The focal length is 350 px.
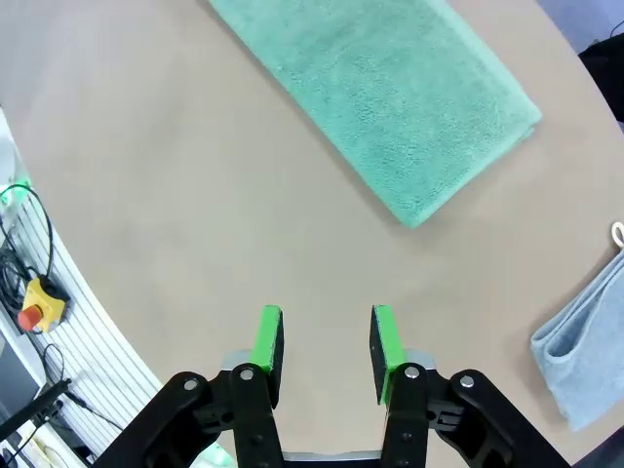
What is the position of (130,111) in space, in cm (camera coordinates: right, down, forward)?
(-19.9, -14.1, 32.8)

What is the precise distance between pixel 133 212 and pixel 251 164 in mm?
145

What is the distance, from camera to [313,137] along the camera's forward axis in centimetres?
30.8

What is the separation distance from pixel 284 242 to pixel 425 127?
0.167 m

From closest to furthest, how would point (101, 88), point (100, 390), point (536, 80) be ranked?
point (536, 80)
point (101, 88)
point (100, 390)

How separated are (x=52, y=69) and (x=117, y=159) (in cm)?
19.2

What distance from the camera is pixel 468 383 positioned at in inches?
3.66

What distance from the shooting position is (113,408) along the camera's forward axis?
1.931 ft

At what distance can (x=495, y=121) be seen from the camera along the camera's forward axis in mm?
281

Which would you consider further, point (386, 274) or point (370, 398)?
point (370, 398)

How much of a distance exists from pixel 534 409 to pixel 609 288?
0.164 metres

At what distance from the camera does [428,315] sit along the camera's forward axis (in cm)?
32.1

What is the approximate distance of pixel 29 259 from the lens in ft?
1.835

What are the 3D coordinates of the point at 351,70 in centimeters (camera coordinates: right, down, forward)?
(3.3, -15.4, 29.2)

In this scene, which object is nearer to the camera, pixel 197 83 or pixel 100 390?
pixel 197 83

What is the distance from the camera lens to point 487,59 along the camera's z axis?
27.1 centimetres

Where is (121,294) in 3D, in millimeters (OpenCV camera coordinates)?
(-226, 62, 368)

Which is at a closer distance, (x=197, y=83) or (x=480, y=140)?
(x=480, y=140)

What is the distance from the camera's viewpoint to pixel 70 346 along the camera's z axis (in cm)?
57.8

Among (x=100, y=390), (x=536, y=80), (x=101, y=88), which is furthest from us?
(x=100, y=390)

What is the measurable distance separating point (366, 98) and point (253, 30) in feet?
0.426

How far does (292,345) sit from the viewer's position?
0.345 meters

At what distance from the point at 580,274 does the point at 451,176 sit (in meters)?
0.179
